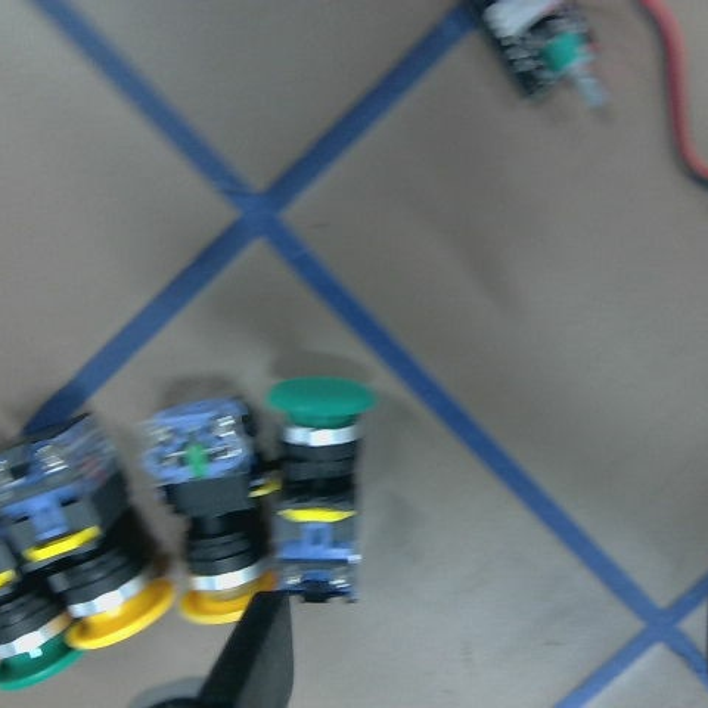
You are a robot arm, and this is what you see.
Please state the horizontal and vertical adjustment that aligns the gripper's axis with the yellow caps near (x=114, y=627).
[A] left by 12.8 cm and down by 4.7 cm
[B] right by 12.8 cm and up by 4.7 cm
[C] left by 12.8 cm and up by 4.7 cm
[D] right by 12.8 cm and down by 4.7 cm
A
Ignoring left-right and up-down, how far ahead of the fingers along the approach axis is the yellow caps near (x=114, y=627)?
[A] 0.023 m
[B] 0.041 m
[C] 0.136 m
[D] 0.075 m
D
